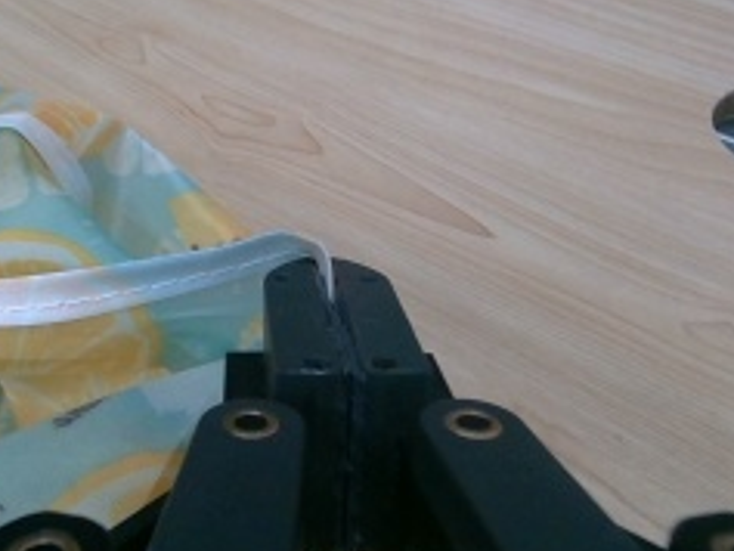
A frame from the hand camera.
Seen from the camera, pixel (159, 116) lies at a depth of 270 millimeters.
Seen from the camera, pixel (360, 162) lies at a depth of 256 millimeters.
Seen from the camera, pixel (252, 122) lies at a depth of 268 millimeters.
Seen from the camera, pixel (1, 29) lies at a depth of 306 millimeters.
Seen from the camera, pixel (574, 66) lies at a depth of 287 millimeters.
